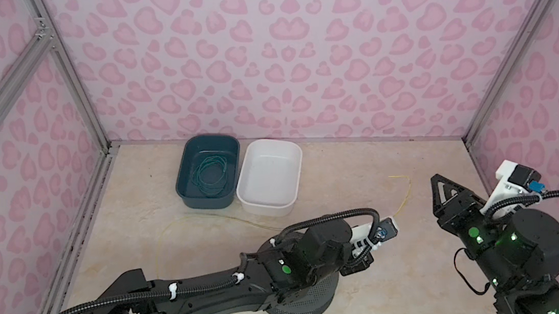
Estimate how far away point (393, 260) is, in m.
0.967
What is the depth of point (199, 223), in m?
1.034
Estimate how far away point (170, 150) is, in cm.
121.5
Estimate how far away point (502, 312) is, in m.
0.498
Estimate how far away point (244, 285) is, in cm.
53.4
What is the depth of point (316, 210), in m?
1.065
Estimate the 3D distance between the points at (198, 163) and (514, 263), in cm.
84.9
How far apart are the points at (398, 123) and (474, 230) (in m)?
0.705
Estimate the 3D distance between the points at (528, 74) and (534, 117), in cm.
11.8
